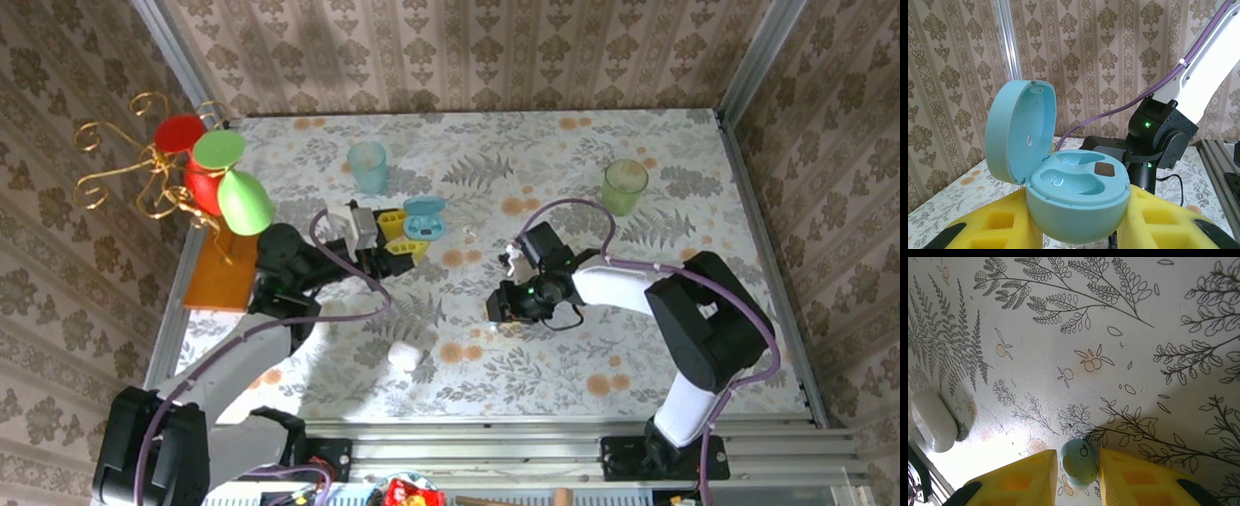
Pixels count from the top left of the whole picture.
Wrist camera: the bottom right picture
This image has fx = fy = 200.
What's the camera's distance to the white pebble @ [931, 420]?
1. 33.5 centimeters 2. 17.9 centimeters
2.
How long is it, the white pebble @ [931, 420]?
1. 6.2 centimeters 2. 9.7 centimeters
1.
